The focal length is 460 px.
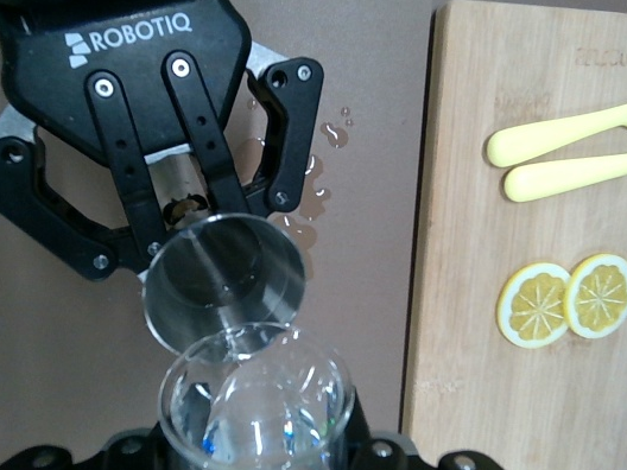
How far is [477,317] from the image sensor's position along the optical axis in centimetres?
30.0

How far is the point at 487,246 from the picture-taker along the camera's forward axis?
290mm

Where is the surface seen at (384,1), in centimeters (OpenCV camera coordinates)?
(4.1, -13.4, 26.6)

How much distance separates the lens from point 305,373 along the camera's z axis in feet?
0.469

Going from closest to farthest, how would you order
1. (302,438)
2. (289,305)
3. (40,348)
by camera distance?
(302,438) → (289,305) → (40,348)

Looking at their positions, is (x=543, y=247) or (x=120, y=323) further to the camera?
(x=543, y=247)

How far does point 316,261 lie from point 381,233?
45 mm

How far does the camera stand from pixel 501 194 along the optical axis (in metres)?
0.285

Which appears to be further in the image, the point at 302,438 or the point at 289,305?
the point at 289,305

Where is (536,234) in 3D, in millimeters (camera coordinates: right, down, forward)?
(141, 0, 294)

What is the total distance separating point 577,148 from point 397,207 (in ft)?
0.377

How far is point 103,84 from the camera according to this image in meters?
0.140

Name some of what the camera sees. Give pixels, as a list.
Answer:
- clear glass cup (258, 424)

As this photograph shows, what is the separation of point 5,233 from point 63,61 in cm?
16.0

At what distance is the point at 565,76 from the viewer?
276mm

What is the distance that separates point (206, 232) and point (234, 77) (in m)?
0.052

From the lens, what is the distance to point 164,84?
0.147 metres

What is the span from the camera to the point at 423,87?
28.0 cm
